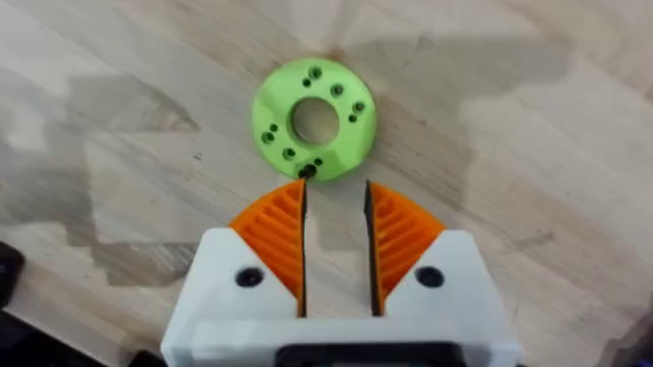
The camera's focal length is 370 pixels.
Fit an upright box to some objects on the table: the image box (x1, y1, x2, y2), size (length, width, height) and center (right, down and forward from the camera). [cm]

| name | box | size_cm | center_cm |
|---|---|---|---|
| green round disc | [252, 58, 376, 180] | [8.4, 8.0, 2.1] | [-0.8, -4.6, 26.5] |

